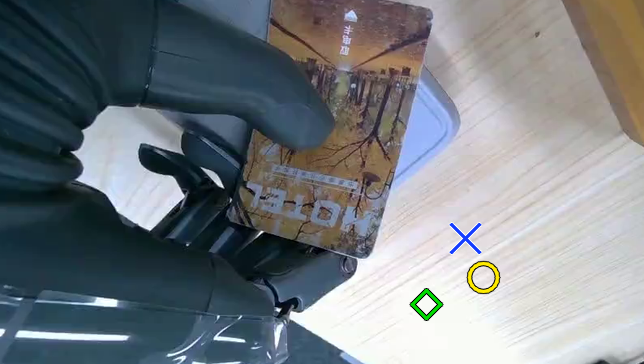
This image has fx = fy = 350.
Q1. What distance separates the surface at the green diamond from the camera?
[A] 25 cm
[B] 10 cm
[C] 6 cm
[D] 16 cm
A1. [A]

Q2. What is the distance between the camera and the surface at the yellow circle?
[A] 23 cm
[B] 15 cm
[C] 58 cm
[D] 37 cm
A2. [A]

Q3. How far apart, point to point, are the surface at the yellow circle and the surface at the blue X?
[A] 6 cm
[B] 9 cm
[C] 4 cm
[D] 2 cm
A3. [C]

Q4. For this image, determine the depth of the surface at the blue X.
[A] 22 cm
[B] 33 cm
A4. [A]

